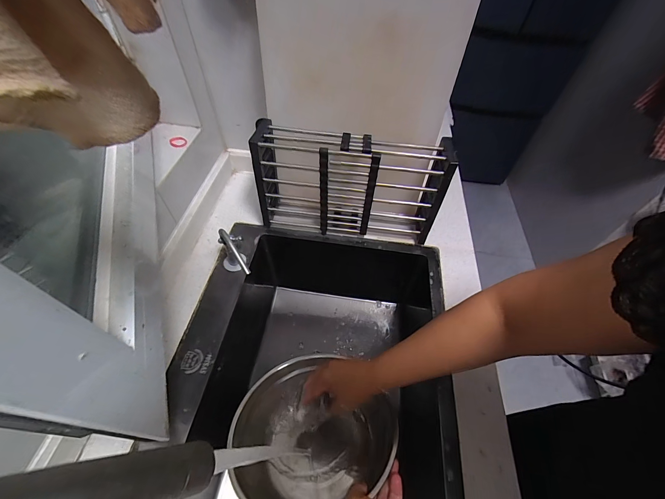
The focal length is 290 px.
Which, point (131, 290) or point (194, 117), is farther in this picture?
point (194, 117)

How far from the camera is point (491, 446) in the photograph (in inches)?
16.46

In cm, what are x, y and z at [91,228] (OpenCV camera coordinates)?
(-27.7, -2.4, 33.9)

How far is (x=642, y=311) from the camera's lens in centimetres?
21.7

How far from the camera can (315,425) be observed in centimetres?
51.9

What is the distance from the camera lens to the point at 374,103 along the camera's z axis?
52.4 centimetres

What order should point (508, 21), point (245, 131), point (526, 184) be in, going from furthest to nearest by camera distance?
point (526, 184), point (508, 21), point (245, 131)

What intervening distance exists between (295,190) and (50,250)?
452mm

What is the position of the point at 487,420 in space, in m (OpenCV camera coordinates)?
(0.231, 0.254, 0.437)

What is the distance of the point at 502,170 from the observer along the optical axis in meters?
1.714

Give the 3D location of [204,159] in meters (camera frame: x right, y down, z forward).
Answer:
(-0.325, -0.228, 0.747)

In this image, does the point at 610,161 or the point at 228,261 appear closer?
the point at 228,261

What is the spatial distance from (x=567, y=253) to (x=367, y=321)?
1166 millimetres

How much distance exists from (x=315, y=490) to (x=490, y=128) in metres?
1.621

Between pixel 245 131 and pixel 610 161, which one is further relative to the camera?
pixel 610 161

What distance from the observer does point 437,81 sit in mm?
510

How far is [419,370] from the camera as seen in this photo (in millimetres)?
386

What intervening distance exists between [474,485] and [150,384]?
1.387 ft

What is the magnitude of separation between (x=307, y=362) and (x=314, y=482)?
17.9 cm

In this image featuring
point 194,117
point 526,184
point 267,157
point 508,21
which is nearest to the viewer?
point 267,157

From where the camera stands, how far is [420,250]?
64.0cm

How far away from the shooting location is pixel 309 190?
1.894 ft

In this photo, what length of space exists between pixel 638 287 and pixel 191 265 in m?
0.634
